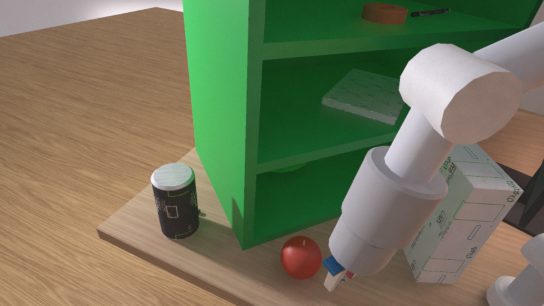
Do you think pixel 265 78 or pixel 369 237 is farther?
pixel 265 78

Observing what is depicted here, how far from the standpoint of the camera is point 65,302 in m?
1.170

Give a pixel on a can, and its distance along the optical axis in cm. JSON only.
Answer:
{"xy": [176, 200], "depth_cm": 46.2}

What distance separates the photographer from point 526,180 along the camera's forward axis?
2.346 ft

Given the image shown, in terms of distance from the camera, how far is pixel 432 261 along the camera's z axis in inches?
17.82

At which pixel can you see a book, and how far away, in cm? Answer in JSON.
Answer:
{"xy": [367, 96], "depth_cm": 59.2}

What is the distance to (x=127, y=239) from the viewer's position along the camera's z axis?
512 mm

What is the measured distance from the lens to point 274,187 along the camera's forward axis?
0.620 metres

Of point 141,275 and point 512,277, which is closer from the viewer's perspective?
point 512,277

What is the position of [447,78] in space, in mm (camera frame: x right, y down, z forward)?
(113, -48, 194)

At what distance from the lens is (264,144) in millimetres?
455

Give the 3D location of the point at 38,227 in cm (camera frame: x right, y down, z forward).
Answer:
(-112.1, 35.7, 144.4)

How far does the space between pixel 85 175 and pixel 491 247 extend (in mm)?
1926

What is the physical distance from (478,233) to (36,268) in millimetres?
1590

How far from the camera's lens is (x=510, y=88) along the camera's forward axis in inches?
7.33

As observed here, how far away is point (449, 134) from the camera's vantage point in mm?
201

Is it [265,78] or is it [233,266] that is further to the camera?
[265,78]

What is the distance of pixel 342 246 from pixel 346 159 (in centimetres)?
45.2

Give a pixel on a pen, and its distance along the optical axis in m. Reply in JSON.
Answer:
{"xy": [429, 12], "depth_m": 0.533}

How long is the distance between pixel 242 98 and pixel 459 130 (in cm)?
23.1
